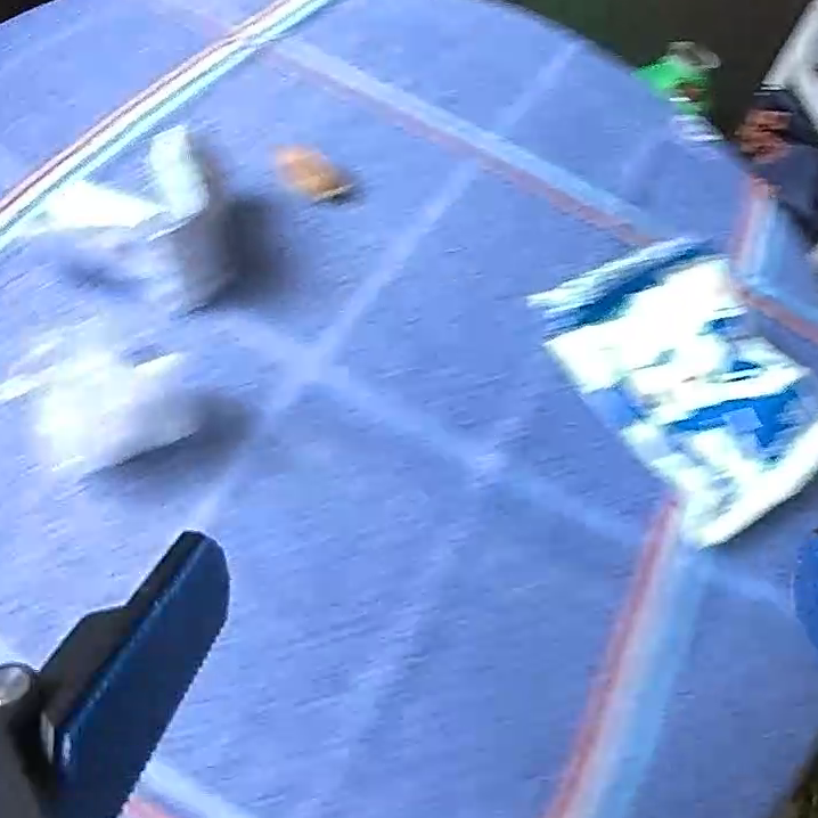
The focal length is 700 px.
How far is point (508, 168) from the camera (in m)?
0.36
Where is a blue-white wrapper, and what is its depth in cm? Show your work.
Position in the image: (655, 336)
Endpoints: (616, 430), (752, 329)
Apparent size = √((752 − 616)² + (430 − 329)²) = 169 px
Actual size ≈ 7.3 cm
Distance = focal length × actual size / apparent size = 700 × 7.3 / 169 = 30.2 cm
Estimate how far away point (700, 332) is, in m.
0.28
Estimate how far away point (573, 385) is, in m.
0.29
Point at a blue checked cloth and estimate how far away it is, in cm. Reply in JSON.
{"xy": [484, 717], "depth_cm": 20.3}
